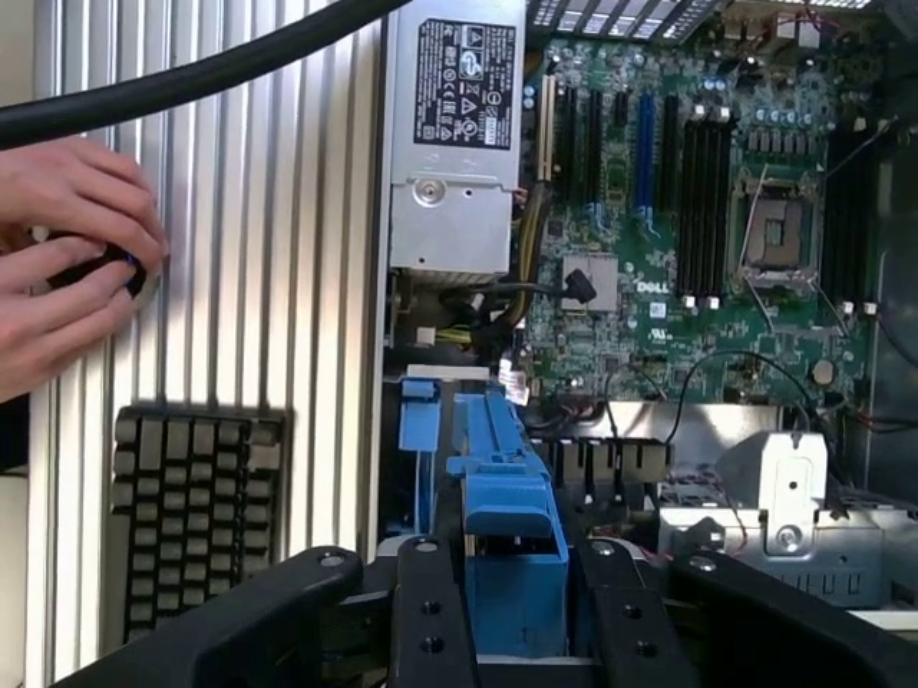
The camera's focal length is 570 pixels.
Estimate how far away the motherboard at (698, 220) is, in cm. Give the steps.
Real size ≈ 25.7 cm
Opposite edges: (694, 363), (705, 46)
Size in pixels = √((705 − 694)² + (363 − 46)²) = 317 px
Depth = focal length × real size ÷ size in pixels = 570 × 25.7 ÷ 317 = 46.2 cm
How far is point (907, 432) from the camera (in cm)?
42.9
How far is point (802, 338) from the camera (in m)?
0.473
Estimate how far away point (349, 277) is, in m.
0.459
